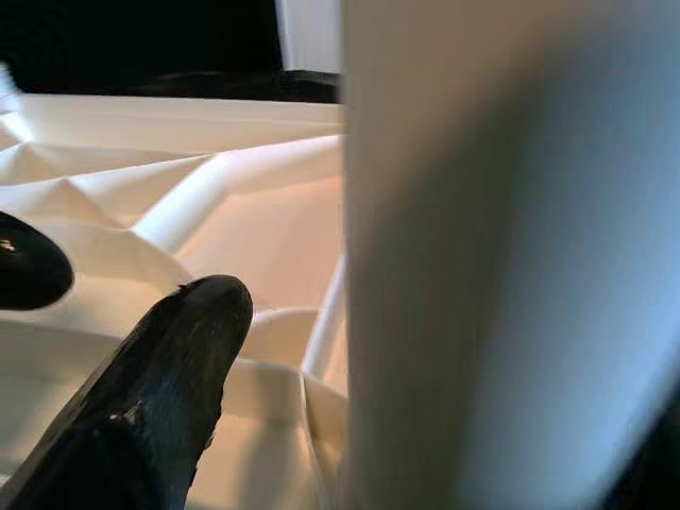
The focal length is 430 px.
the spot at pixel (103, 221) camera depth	24.4 centimetres
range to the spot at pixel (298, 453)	12.4 centimetres
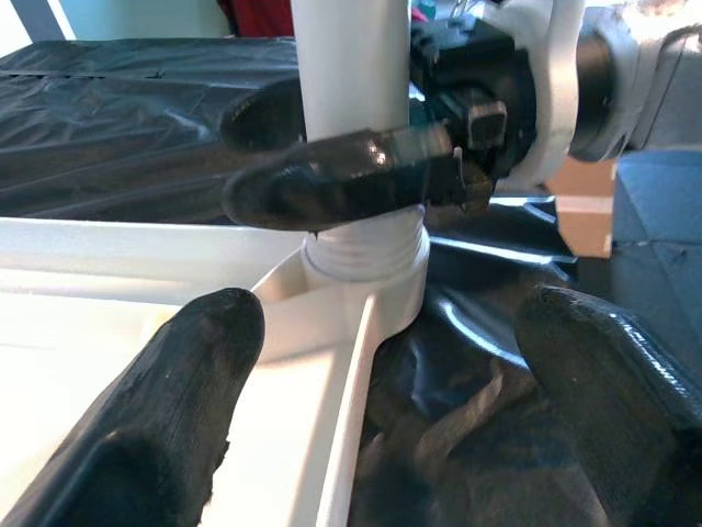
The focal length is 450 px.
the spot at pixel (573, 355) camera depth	8.0 centimetres
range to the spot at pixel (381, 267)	16.6 centimetres
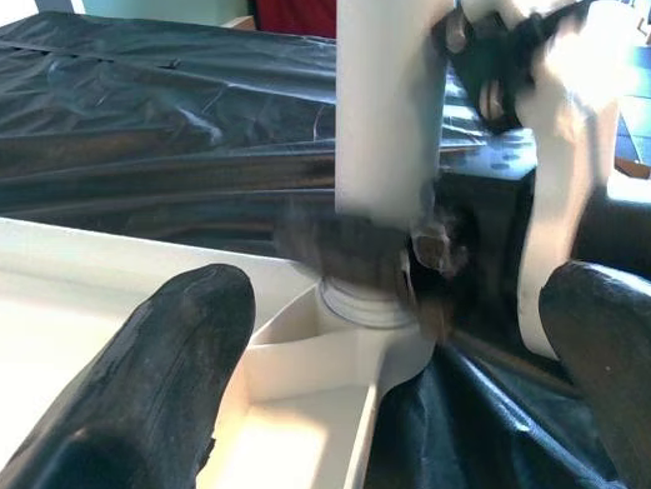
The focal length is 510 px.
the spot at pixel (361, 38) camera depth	13.7 centimetres
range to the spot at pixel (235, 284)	9.3 centimetres
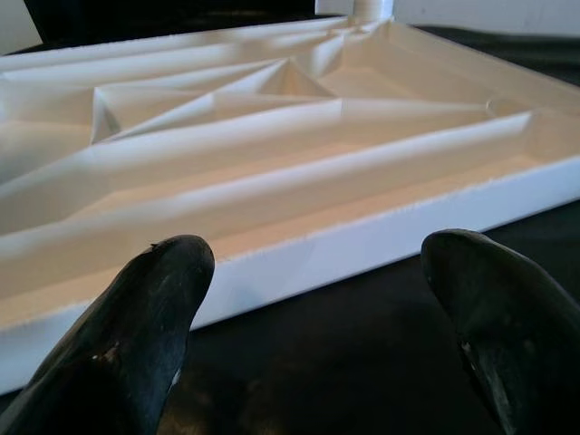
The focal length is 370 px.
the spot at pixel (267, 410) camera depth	11.8 centimetres
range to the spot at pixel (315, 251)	13.8 centimetres
